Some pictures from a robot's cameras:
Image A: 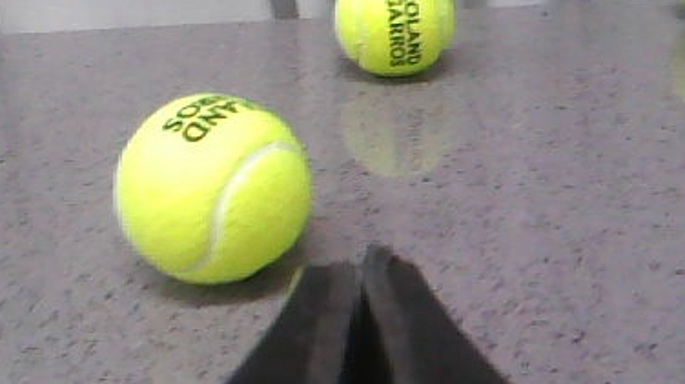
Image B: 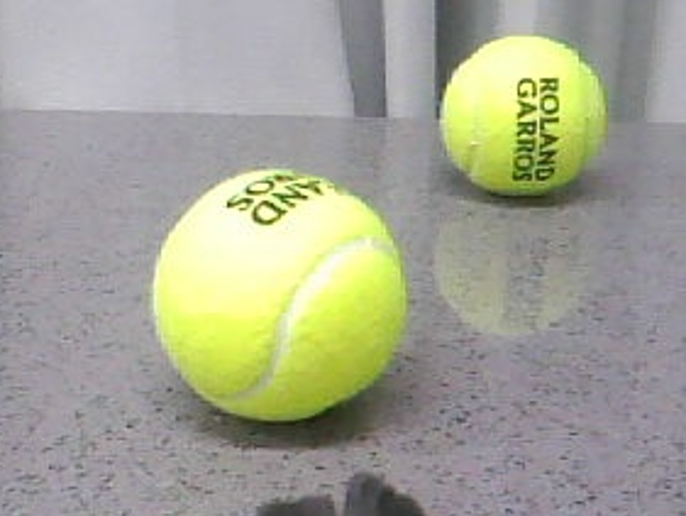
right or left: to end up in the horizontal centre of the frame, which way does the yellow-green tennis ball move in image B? left
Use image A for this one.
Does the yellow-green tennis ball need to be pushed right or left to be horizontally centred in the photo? right
